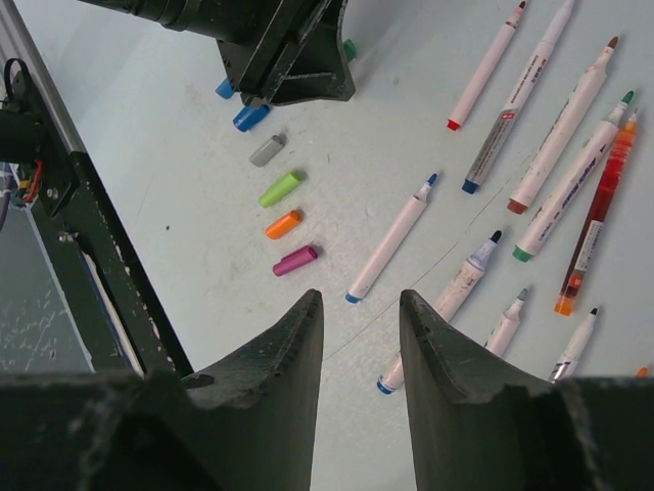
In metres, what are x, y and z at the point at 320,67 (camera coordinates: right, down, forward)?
(-0.004, -0.114, 0.283)

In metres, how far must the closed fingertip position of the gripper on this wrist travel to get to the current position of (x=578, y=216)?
0.175

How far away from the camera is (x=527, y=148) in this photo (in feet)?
0.872

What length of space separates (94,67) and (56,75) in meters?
0.083

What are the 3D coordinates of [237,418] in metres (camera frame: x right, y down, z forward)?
(-0.011, 0.022, 0.056)

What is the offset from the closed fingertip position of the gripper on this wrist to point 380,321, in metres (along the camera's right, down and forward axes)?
(0.029, 0.038, 0.175)

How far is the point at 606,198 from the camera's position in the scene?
0.775 feet

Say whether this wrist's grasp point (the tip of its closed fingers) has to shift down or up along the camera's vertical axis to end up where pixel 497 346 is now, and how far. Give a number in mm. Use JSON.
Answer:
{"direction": "down", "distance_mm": 45}

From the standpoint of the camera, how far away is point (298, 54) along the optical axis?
26.5 cm

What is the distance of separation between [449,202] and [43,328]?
0.548 meters

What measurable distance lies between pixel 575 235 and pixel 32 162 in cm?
61.9

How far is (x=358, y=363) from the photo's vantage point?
1.100ft

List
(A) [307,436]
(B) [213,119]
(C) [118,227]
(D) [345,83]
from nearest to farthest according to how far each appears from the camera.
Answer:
1. (A) [307,436]
2. (D) [345,83]
3. (B) [213,119]
4. (C) [118,227]

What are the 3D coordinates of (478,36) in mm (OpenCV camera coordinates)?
(100, -138, 282)

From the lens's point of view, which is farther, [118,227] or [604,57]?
[118,227]

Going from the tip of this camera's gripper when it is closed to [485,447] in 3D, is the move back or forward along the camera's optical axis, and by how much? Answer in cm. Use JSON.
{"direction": "back", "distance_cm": 9.6}

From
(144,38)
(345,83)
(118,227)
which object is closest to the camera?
(345,83)

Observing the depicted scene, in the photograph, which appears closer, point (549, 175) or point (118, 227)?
point (549, 175)

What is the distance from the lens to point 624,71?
0.774ft

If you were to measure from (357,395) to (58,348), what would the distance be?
0.421 meters

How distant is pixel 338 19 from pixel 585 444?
25.6 centimetres

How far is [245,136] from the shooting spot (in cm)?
39.7

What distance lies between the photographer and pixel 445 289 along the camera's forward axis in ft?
0.942

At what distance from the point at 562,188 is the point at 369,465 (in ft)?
0.793

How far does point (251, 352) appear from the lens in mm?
94

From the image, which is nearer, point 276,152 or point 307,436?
point 307,436

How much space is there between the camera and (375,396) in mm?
327
